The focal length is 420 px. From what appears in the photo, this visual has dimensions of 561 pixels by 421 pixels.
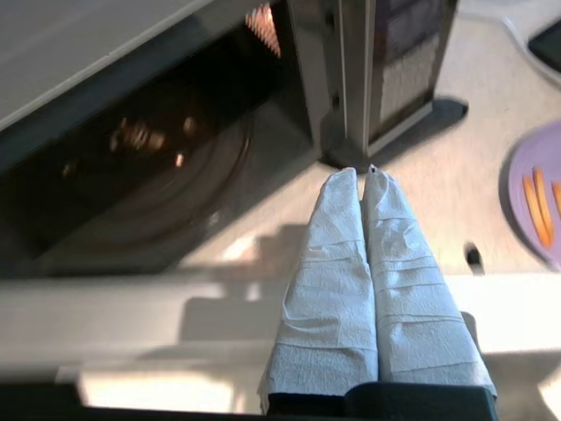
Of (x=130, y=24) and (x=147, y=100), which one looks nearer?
(x=130, y=24)

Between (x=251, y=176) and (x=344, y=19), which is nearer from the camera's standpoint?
(x=344, y=19)

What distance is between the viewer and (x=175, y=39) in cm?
23.4

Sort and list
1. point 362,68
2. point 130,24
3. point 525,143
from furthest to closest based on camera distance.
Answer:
point 525,143 → point 362,68 → point 130,24

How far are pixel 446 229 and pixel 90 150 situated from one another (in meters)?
0.424

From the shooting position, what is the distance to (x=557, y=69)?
487 mm

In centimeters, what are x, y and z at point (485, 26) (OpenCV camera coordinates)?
(27.8, -25.0, 53.4)

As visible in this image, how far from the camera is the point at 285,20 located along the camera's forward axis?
1.006 ft

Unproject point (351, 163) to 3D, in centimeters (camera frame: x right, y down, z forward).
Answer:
(8.2, -5.4, 47.2)

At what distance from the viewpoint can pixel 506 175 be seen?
0.452m

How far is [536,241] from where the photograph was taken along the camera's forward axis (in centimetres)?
40.1

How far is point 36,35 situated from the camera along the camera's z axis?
0.781 feet

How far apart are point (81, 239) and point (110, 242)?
0.034 m

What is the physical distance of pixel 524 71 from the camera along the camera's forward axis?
0.497 m

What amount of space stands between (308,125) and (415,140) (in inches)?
5.23

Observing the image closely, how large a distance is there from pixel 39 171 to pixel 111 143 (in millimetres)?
89

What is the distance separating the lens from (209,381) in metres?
0.434

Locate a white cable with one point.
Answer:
(549, 70)
